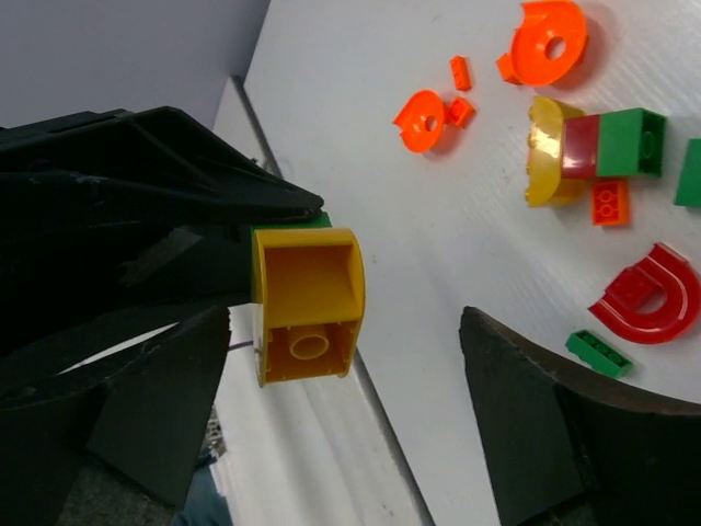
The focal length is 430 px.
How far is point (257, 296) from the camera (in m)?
0.157
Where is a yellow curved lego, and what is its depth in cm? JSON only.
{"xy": [553, 191], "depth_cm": 24.0}
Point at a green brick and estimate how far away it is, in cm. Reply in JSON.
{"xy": [631, 134], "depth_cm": 20.6}
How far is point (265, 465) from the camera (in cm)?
70.3
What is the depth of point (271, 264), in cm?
15.1
